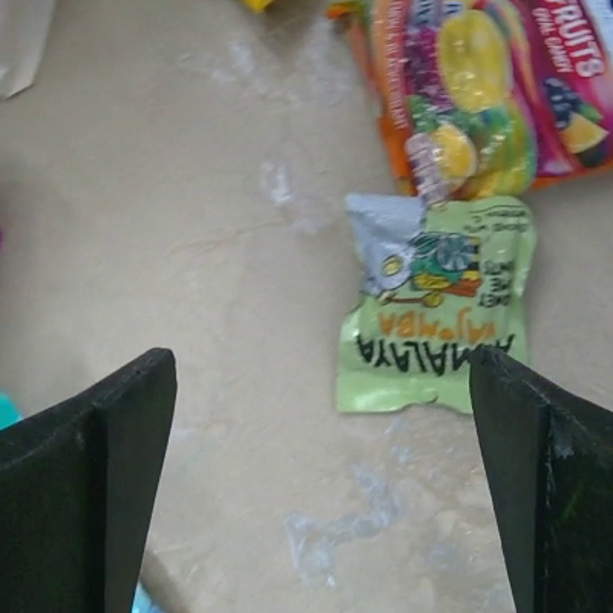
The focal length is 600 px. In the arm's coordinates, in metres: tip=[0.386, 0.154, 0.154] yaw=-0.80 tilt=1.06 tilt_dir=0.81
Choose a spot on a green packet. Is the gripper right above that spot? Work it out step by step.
Green packet: pixel (446, 264)
Where the gripper would land: (343, 374)
Error right in the image ≈ 0.046 m
Error up in the image ≈ 0.046 m
Image right, in the arm's axes = (cos(yaw), sin(yaw)) = (cos(-0.80), sin(-0.80)) = (0.697, -0.717)
Image up, in the arm's axes = (-sin(yaw), cos(yaw)) = (0.717, 0.697)
Move = error right × image right + error up × image up = 0.046 × (0.697, -0.717) + 0.046 × (0.717, 0.697) = (0.065, -0.001) m
New position = tip + move = (0.386, 0.154) + (0.065, -0.001) = (0.451, 0.153) m
Distance to move = √(0.065² + (-0.001)²) = 0.065 m
Lined up (within 0.02 m)? 0.065 ≥ 0.02, so no
